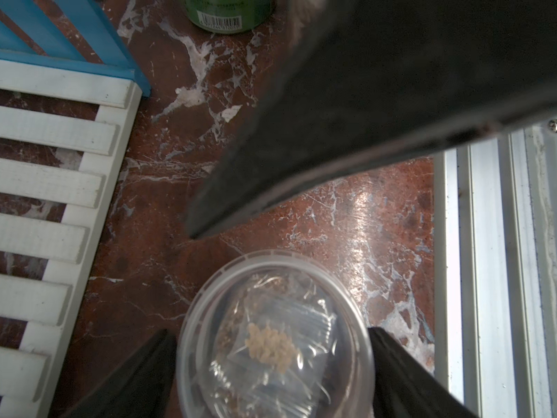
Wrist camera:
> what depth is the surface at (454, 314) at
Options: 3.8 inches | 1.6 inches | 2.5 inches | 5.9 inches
5.9 inches
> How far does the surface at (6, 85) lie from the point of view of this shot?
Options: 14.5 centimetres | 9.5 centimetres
14.5 centimetres
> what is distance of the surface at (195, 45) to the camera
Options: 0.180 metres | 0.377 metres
0.180 metres
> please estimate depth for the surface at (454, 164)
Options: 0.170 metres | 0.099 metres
0.170 metres
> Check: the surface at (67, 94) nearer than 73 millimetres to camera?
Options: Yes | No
No
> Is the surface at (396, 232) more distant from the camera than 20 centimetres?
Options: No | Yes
No
